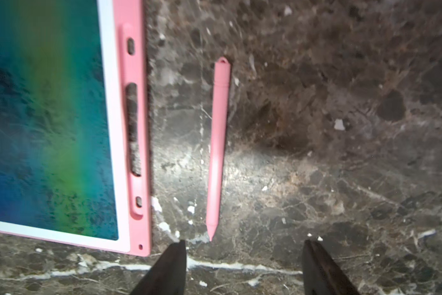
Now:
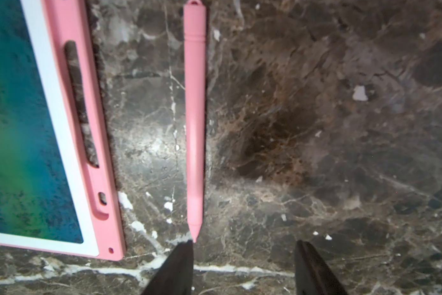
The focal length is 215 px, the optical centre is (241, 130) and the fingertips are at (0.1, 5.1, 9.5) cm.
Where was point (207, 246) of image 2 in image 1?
[220, 245]
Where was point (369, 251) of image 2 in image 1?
[353, 251]
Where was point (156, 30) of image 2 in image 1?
[194, 77]
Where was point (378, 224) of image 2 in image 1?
[359, 227]
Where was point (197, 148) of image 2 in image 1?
[218, 163]
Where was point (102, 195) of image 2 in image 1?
[139, 199]
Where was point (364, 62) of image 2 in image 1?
[341, 103]
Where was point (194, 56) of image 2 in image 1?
[220, 96]
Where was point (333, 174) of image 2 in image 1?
[322, 185]
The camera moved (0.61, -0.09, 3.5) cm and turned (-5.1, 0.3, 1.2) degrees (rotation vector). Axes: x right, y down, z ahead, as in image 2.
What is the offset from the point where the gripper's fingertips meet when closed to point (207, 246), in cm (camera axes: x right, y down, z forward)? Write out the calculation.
In image 1: (220, 245)
Lens distortion: small
Without the rotation = (220, 245) rotated by (5.1, -0.3, -1.2) degrees = (222, 222)
Disparity in y = 222 - 246 = -24 px
Pixels from centre = 222 - 130 = 92 px
Depth = (focal length * move down - pixels from centre * move ahead) / disparity = (215 * (-0.09) - 92 * 3.5) / (-24) = (-19.35 - 322) / (-24) = -341.35 / (-24) = 14.2 cm
Right of the camera: about -2.3 cm
Down from the camera: about 7.2 cm
From the fingertips = (right, down, depth) - fingertips = (-2.3, 7.2, 14.2) - (0.1, 5.1, 9.5) = (-2.4, 2.1, 4.7) cm
Between the fingers? no
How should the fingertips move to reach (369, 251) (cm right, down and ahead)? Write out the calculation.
In image 1: (353, 251)
Lens distortion: small
Without the rotation = (353, 251) rotated by (5.1, -0.3, -1.2) degrees = (349, 224)
Disparity in y = 224 - 251 = -27 px
Pixels from centre = 224 - 130 = 94 px
Depth = (focal length * move down - pixels from centre * move ahead) / disparity = (215 * (-0.09) - 94 * 3.5) / (-27) = (-19.35 - 329) / (-27) = -348.35 / (-27) = 12.9 cm
Right of the camera: about 7.7 cm
Down from the camera: about 6.8 cm
From the fingertips = (right, down, depth) - fingertips = (7.7, 6.8, 12.9) - (0.1, 5.1, 9.5) = (7.6, 1.7, 3.4) cm
Between the fingers? no
